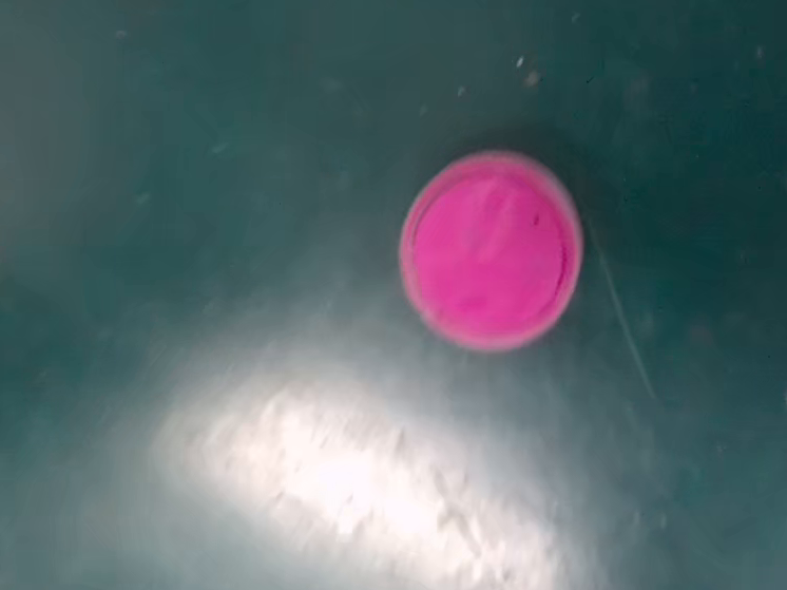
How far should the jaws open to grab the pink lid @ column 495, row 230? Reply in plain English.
A gripper closing on the pink lid @ column 495, row 230 needs an opening of about 3.3 centimetres.
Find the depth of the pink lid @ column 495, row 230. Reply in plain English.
Along the camera's viewing axis, the pink lid @ column 495, row 230 is 12.7 centimetres out.
